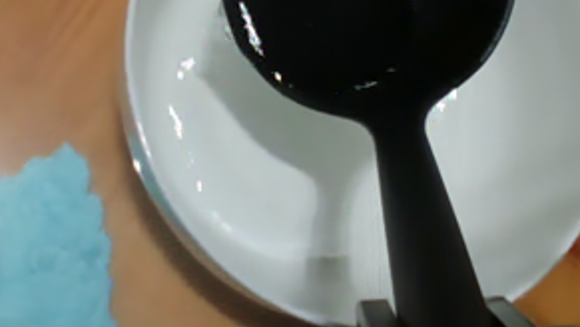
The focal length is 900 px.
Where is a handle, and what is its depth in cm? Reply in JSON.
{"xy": [439, 302], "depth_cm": 15.8}
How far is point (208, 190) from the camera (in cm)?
34.7
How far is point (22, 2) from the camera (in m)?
0.361
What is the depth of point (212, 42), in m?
0.361
